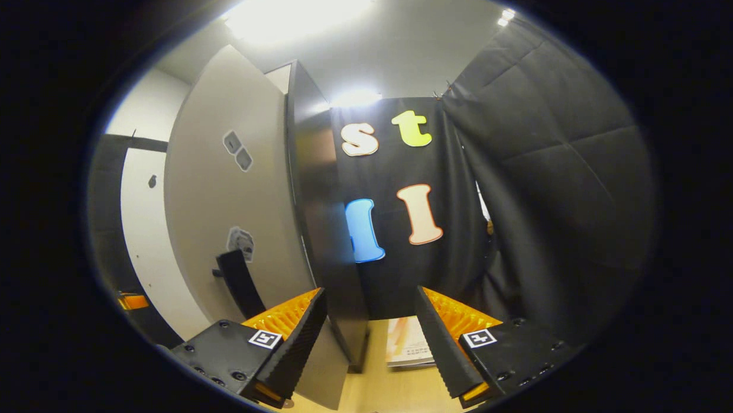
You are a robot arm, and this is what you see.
The booklet at pixel (408, 342) and the point at (358, 152) differ in depth, and the closer of them is the booklet at pixel (408, 342).
Seen from the camera, of the point at (396, 267) and the point at (249, 215) the further one is the point at (396, 267).
The point at (392, 100) sits 1021 mm from the camera.
